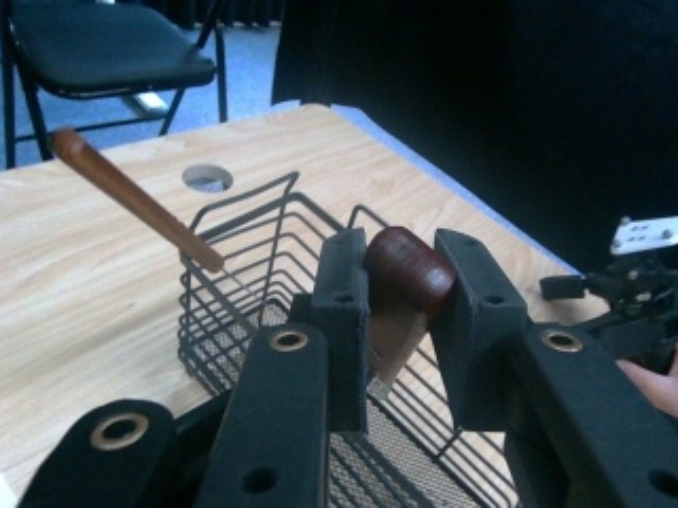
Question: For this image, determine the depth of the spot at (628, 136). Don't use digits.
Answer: One hundred six centimetres.

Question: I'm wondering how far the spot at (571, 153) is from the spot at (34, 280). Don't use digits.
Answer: One hundred twenty centimetres.

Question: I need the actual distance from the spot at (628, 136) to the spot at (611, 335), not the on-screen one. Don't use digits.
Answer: Ninety-three centimetres.

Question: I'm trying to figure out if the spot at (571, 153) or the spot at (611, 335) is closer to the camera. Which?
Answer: The spot at (611, 335).

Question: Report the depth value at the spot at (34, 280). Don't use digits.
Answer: Thirty-four centimetres.

